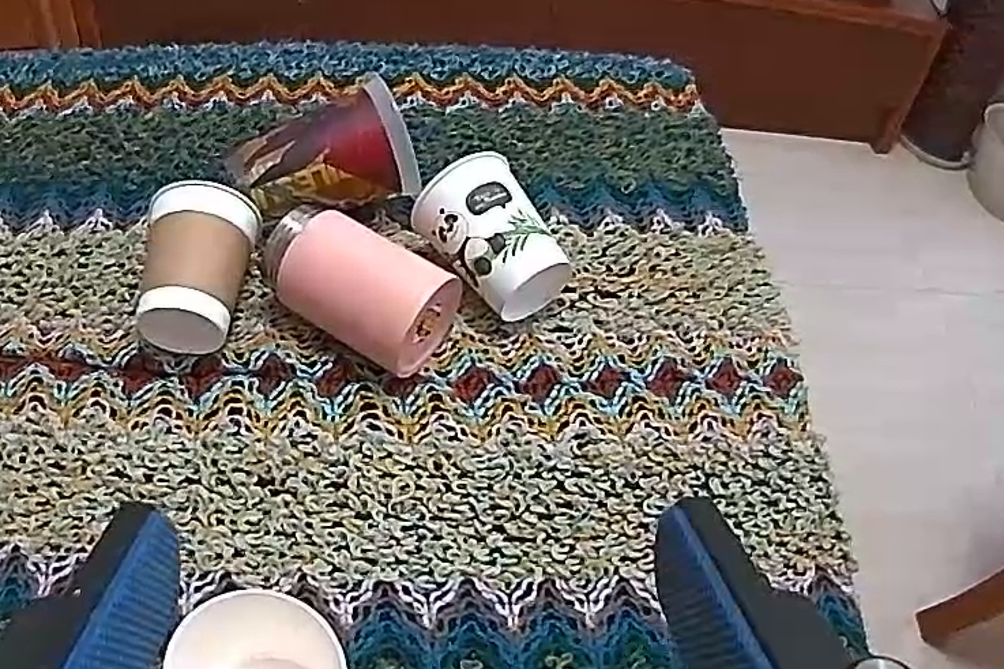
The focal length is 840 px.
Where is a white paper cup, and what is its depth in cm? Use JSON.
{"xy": [472, 213], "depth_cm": 49.0}
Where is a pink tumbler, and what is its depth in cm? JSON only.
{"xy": [350, 281], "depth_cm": 45.8}
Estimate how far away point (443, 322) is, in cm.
49.0
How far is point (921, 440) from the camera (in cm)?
122.6
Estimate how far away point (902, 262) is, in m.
1.479
